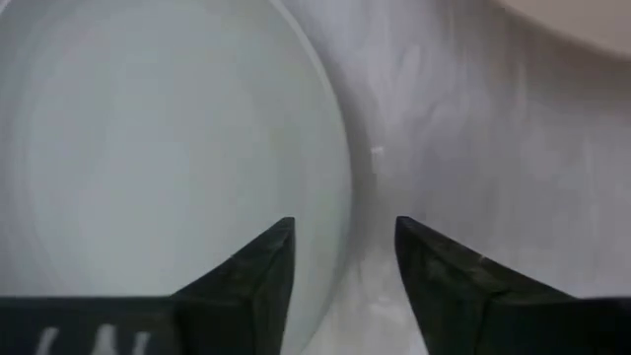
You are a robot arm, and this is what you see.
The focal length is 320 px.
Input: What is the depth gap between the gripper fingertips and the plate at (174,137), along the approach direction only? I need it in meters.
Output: Approx. 0.053 m
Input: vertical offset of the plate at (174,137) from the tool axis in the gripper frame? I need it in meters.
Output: 0.023 m up
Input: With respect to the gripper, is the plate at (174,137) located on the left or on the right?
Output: Left
